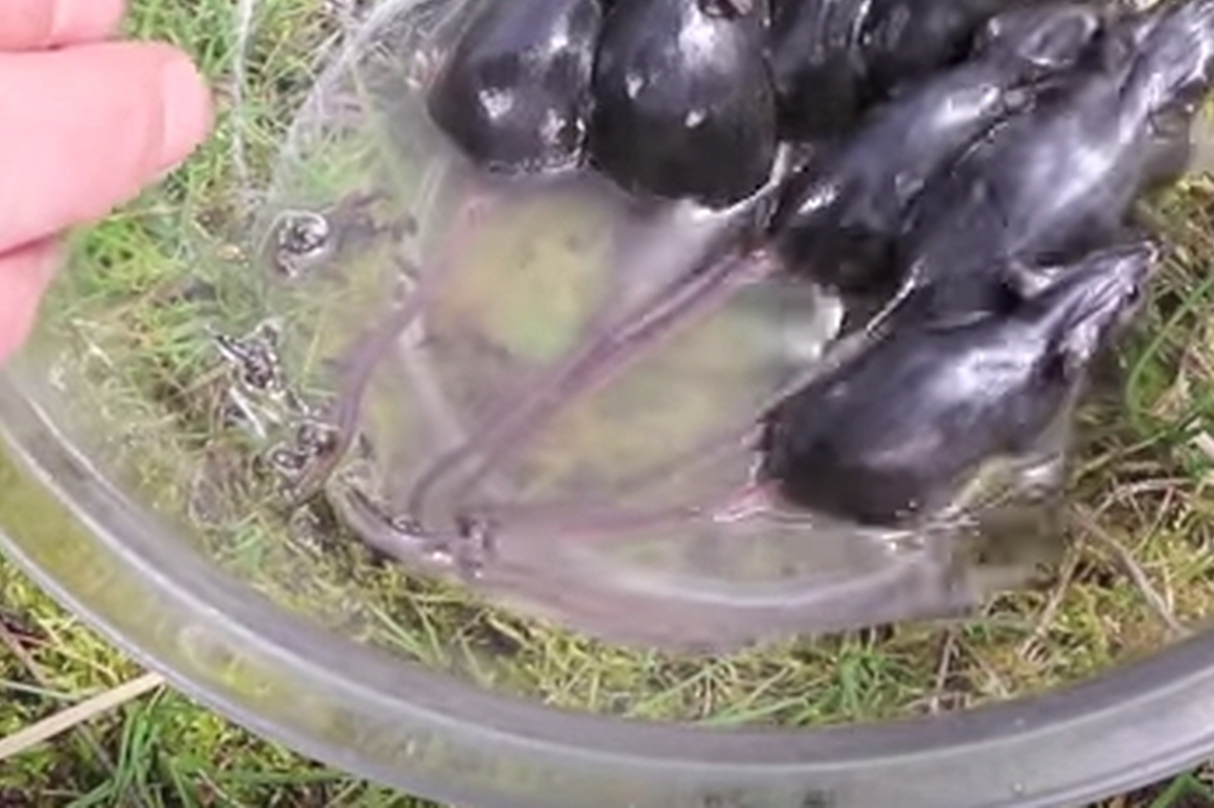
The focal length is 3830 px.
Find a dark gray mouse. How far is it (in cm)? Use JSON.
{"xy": [953, 393], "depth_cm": 46.0}
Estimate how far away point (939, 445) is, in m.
0.46
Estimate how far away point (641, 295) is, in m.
0.50
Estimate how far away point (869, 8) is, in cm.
49.1
